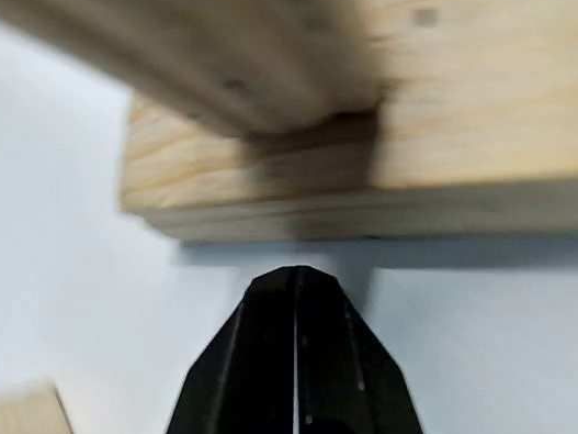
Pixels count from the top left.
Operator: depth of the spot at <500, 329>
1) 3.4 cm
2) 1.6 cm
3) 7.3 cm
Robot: 3
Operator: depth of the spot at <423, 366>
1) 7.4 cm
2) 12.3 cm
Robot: 1
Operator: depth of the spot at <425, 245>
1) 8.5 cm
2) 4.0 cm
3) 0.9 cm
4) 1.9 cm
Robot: 1
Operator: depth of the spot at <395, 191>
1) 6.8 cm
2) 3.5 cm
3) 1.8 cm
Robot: 1
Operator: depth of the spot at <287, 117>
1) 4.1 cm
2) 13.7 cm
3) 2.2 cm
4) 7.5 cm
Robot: 4
